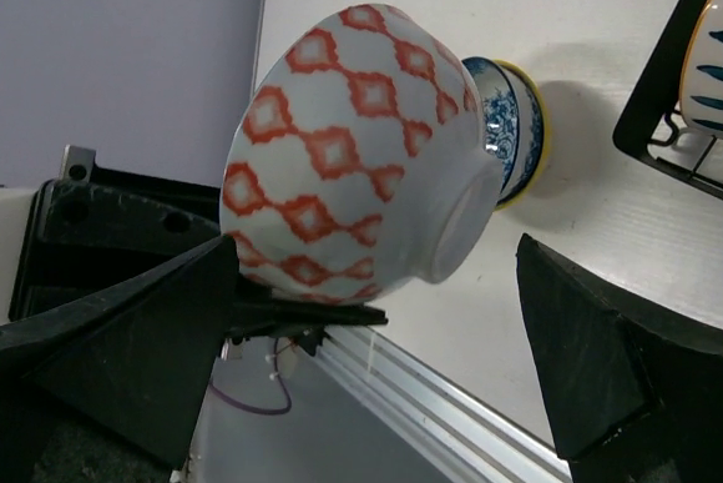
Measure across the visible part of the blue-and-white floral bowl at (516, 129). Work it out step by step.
True size ≈ 9.4 cm
Edge pixels: (497, 61), (528, 187)
Size in pixels = √((528 − 497)² + (187 − 61)²) = 130 px
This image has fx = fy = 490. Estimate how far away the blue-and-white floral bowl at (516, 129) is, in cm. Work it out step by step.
Depth = focal length × true size / size in pixels = 490 × 9.4 / 130 = 35.4 cm
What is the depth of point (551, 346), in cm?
11.5
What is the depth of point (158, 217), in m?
0.179
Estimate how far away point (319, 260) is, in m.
0.149
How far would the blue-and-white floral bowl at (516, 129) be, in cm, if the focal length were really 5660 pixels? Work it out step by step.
Depth = focal length × true size / size in pixels = 5660 × 9.4 / 130 = 409.3 cm
